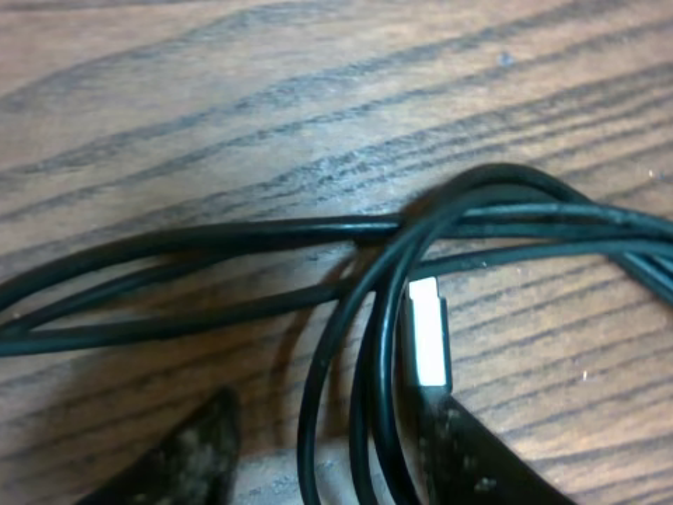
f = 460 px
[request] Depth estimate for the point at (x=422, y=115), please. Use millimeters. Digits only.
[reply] 116
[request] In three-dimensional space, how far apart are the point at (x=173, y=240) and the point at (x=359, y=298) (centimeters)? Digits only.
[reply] 4.4
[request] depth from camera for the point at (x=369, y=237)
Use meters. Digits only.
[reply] 0.111
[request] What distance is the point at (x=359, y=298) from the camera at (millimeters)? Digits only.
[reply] 102
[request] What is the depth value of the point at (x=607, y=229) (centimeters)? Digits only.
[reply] 11.6
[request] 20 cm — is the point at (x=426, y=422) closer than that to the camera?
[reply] yep
